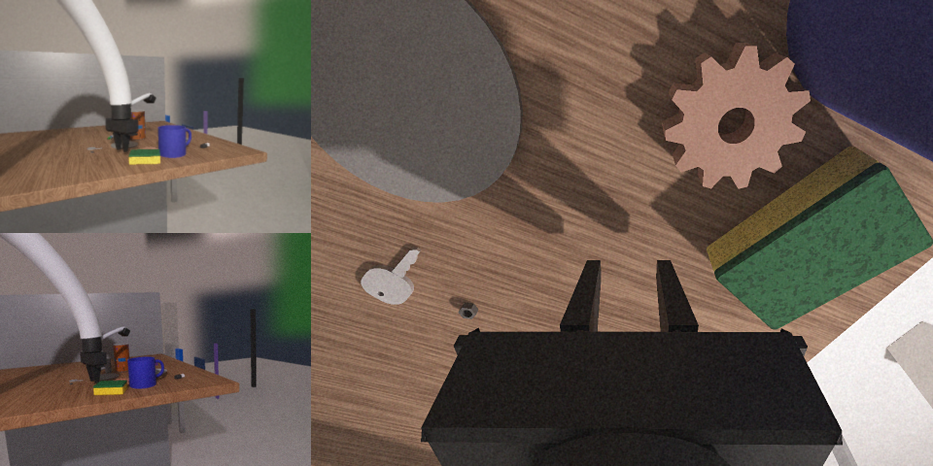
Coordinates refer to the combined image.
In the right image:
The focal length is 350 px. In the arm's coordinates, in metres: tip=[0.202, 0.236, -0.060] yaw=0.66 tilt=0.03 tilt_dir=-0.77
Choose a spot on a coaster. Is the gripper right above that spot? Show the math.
Coaster: pixel (413, 95)
Where the gripper would land: (628, 249)
Offset right in the picture ≈ -0.091 m
Offset up in the picture ≈ 0.086 m
Picture right, in the arm's axes = (cos(yaw), sin(yaw)) = (cos(0.66), sin(0.66)) = (0.790, 0.613)
Picture up, in the arm's axes = (-sin(yaw), cos(yaw)) = (-0.613, 0.790)
Move = offset right × picture right + offset up × picture up = -0.091 × (0.790, 0.613) + 0.086 × (-0.613, 0.790) = (-0.125, 0.012) m
Target = tip + move = (0.202, 0.236) + (-0.125, 0.012) = (0.077, 0.248) m
Distance to move = √((-0.125)² + 0.012²) = 0.126 m
Lined up (within 0.02 m)? 0.126 ≥ 0.02, so no
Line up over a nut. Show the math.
Nut: pixel (467, 309)
Where the gripper would land: (628, 249)
Offset right in the picture ≈ -0.100 m
Offset up in the picture ≈ -0.041 m
Picture right, in the arm's axes = (cos(yaw), sin(yaw)) = (cos(0.66), sin(0.66)) = (0.790, 0.613)
Picture up, in the arm's axes = (-sin(yaw), cos(yaw)) = (-0.613, 0.790)
Move = offset right × picture right + offset up × picture up = -0.100 × (0.790, 0.613) + (-0.041) × (-0.613, 0.790) = (-0.054, -0.094) m
Target = tip + move = (0.202, 0.236) + (-0.054, -0.094) = (0.148, 0.142) m
Distance to move = √((-0.054)² + (-0.094)²) = 0.108 m
Lined up already (within 0.02 m)? 0.108 ≥ 0.02, so no
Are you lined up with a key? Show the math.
Key: pixel (391, 281)
Where the gripper would land: (628, 249)
Offset right in the picture ≈ -0.142 m
Offset up in the picture ≈ -0.019 m
Picture right, in the arm's axes = (cos(yaw), sin(yaw)) = (cos(0.66), sin(0.66)) = (0.790, 0.613)
Picture up, in the arm's axes = (-sin(yaw), cos(yaw)) = (-0.613, 0.790)
Move = offset right × picture right + offset up × picture up = -0.142 × (0.790, 0.613) + (-0.019) × (-0.613, 0.790) = (-0.101, -0.102) m
Target = tip + move = (0.202, 0.236) + (-0.101, -0.102) = (0.101, 0.134) m
Distance to move = √((-0.101)² + (-0.102)²) = 0.144 m
Lined up (within 0.02 m)? 0.144 ≥ 0.02, so no
